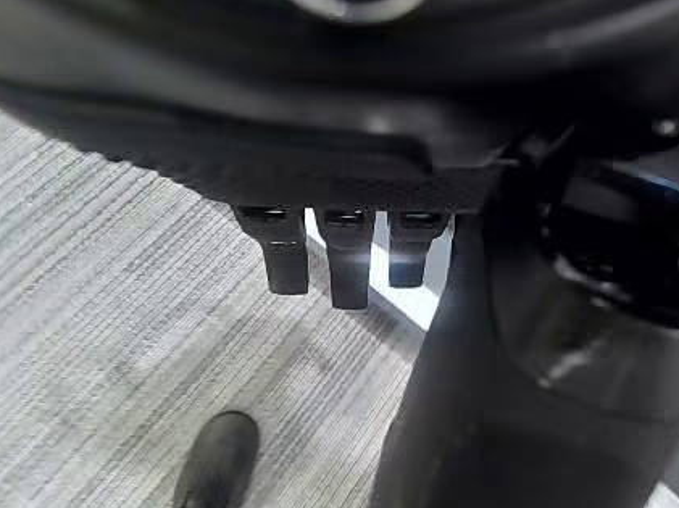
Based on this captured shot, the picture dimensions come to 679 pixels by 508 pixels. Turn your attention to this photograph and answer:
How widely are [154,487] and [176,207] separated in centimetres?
33.4

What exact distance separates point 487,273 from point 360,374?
1.945ft

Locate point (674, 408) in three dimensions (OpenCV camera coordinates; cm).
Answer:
(4.4, 2.0, 5.7)

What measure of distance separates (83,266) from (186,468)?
0.262 meters

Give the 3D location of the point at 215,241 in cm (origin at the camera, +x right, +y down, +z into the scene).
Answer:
(-15.6, -1.4, 64.6)

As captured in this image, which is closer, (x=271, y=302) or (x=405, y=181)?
(x=405, y=181)

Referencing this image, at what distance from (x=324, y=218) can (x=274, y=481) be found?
0.537 m

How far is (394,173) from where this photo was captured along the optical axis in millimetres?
71

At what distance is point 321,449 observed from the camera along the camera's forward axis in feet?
1.961

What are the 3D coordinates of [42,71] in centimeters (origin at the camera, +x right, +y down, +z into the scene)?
(-3.3, -2.0, 6.1)

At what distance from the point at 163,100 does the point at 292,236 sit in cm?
7.8

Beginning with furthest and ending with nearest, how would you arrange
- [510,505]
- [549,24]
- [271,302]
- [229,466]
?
1. [271,302]
2. [229,466]
3. [510,505]
4. [549,24]

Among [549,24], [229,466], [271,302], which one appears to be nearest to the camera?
[549,24]

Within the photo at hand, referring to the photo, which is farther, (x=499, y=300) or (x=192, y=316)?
(x=192, y=316)

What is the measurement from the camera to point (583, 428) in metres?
0.061

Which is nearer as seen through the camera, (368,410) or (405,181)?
(405,181)

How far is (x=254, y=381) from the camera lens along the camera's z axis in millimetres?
605

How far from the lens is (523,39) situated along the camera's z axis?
51 mm

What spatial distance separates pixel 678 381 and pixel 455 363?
2.9cm

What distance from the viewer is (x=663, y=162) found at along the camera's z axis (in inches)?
2.30

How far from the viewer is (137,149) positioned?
0.070 m

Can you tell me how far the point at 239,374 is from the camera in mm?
604

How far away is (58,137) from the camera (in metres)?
0.070
